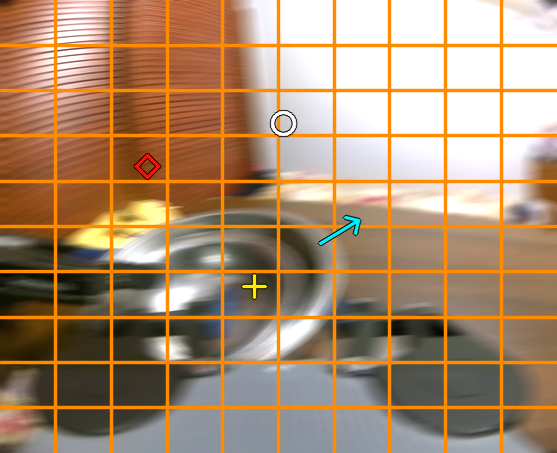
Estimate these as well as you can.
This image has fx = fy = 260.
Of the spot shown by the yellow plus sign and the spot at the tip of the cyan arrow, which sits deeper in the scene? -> The spot at the tip of the cyan arrow
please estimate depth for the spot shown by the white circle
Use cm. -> 223.1 cm
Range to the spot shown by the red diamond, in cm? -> 84.4 cm
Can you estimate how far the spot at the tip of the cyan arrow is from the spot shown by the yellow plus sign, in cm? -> 23.7 cm
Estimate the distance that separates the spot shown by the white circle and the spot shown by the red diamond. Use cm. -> 165.4 cm
